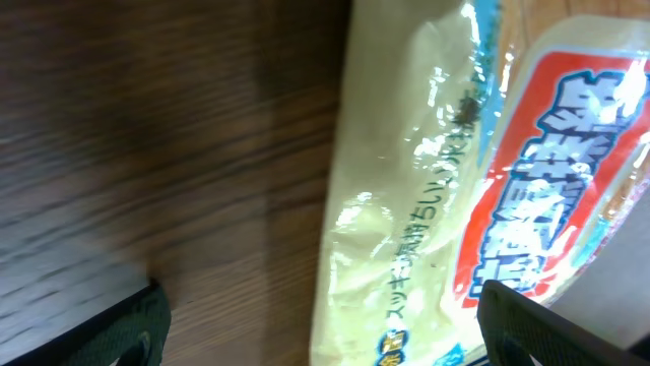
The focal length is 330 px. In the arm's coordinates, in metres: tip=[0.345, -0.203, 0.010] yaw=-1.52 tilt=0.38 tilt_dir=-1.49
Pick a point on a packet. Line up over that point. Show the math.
Packet: at (489, 183)
Where the gripper would land: (318, 291)
Offset right in the image ≈ 0.049 m
Offset up in the image ≈ 0.032 m
Image right, in the arm's axes = (cos(yaw), sin(yaw)) = (cos(-1.52), sin(-1.52)) = (0.051, -0.999)
Image up, in the arm's axes = (-sin(yaw), cos(yaw)) = (0.999, 0.051)
Move = offset right · image right + offset up · image up = 0.049 · (0.051, -0.999) + 0.032 · (0.999, 0.051) = (0.034, -0.047) m
New position = tip + move = (0.345, -0.203) + (0.034, -0.047) = (0.379, -0.250) m
Distance to move = √(0.034² + (-0.047)²) = 0.058 m
Lined up before moving (within 0.02 m)? 0.058 ≥ 0.02, so no
